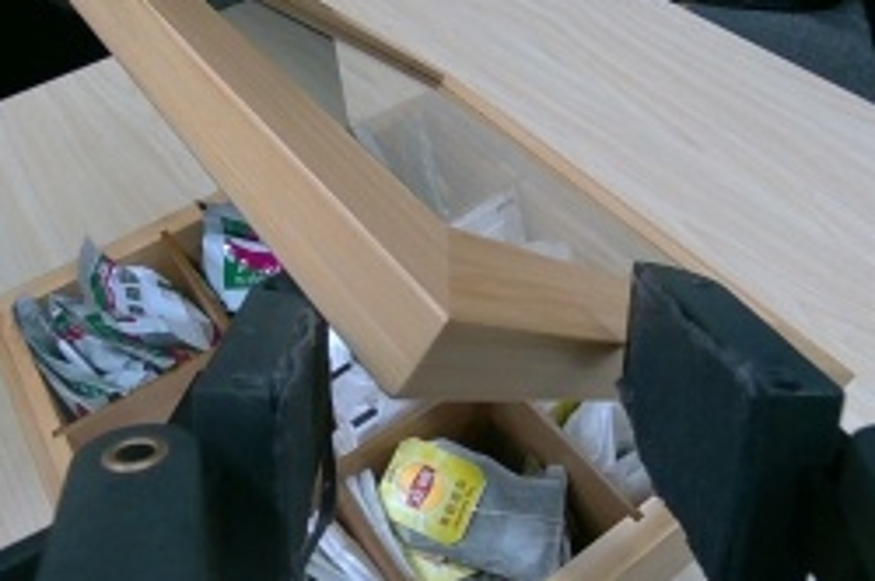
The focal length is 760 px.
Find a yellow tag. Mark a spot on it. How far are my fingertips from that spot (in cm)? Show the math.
Where the fingertips would meet: at (471, 313), depth ≈ 11.2 cm
Yellow tag: at (432, 488), depth ≈ 25.5 cm
Forward = object depth - fingertip depth = 25.5 - 11.2 = 14.3 cm
Right of the fingertips ≈ -0.2 cm
Down from the fingertips ≈ 6.7 cm
Distance = √(forward² + right² + down²) = √(14.3² + (-0.2)² + 6.7²) = 15.8 cm
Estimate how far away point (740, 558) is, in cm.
7.4
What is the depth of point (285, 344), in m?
0.08
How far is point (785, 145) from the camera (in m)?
0.45
